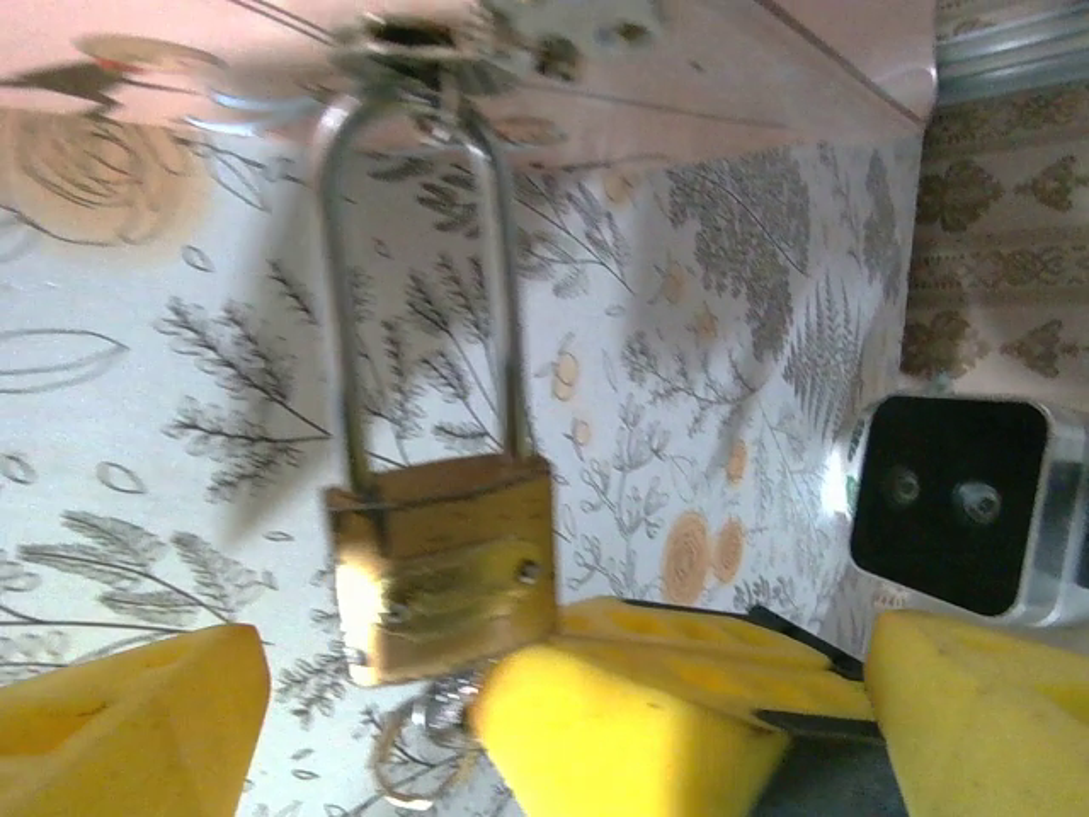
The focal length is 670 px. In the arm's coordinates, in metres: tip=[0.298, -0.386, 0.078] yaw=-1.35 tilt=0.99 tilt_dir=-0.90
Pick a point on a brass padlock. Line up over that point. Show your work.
Brass padlock: pixel (439, 543)
Where the gripper would land: (563, 652)
Gap right in the image ≈ -0.012 m
Gap up in the image ≈ 0.016 m
Image right, in the arm's axes = (cos(yaw), sin(yaw)) = (cos(-1.35), sin(-1.35)) = (0.219, -0.976)
Image up, in the arm's axes = (-sin(yaw), cos(yaw)) = (0.976, 0.219)
Move = gap right * image right + gap up * image up = -0.012 * (0.219, -0.976) + 0.016 * (0.976, 0.219) = (0.013, 0.015) m
New position = tip + move = (0.298, -0.386) + (0.013, 0.015) = (0.311, -0.371) m
Distance to move = sqrt(0.013^2 + 0.015^2) = 0.01985 m
Lined up already (within 0.02 m)? 0.01985 < 0.02, so yes
